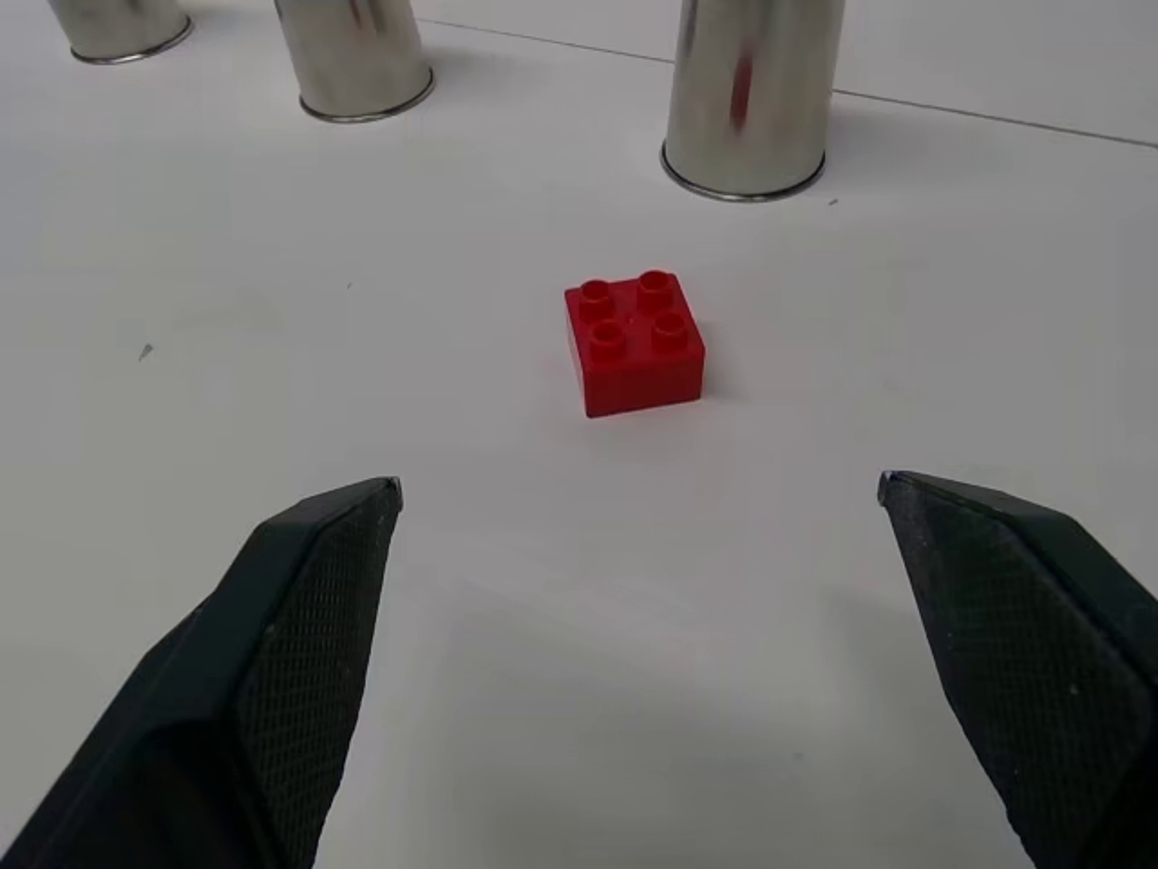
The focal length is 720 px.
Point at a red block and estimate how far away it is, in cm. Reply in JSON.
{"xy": [634, 341], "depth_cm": 18.1}
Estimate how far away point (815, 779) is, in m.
0.11
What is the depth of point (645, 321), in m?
0.18
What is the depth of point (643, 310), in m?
0.19
